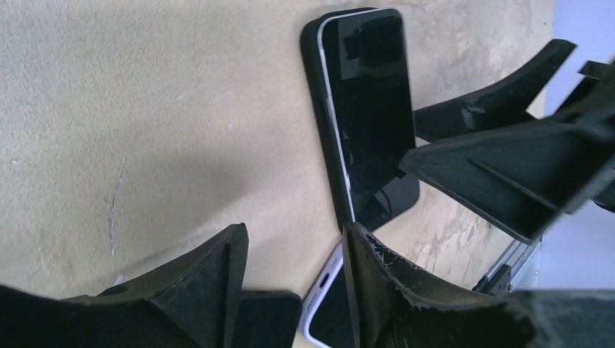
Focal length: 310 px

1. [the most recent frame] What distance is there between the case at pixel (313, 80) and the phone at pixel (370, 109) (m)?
They're about 0.05 metres apart.
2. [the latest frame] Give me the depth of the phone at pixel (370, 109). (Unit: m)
Looks like 0.21 metres.
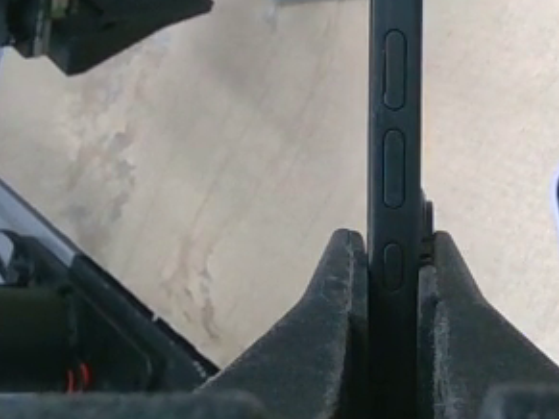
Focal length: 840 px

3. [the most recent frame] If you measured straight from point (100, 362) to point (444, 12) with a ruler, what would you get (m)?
I get 0.29 metres.
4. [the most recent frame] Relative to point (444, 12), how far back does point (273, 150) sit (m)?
0.08 metres, approximately.
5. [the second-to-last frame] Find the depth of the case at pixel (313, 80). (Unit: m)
0.18 metres, roughly.
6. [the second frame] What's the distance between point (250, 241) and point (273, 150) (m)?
Estimated: 0.05 metres.
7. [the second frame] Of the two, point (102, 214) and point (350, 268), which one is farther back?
Point (102, 214) lies farther out.
